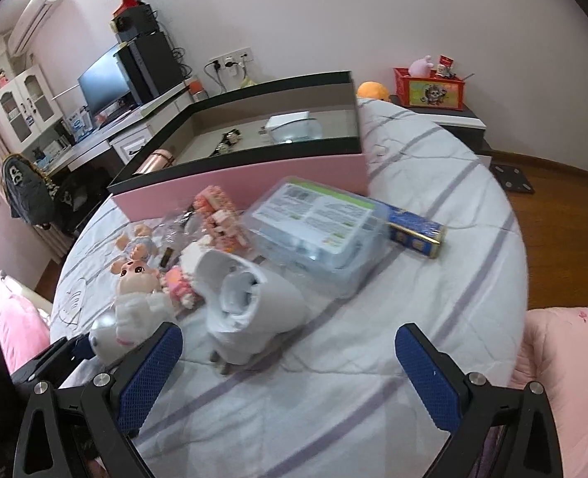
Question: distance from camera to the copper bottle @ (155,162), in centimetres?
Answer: Roughly 27.5cm.

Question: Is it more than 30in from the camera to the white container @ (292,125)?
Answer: no

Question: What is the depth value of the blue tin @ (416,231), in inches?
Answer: Its depth is about 6.1in.

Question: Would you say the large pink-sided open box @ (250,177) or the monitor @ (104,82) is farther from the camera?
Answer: The monitor is the farther one.

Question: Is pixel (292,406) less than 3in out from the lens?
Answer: no

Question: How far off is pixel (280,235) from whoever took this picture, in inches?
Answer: Maybe 6.2in.

